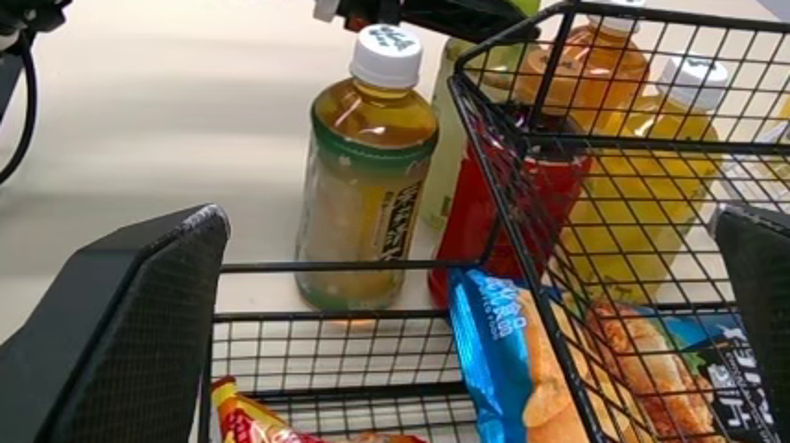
The white cap @ <386, 59> is approximately 2.8 cm in width.
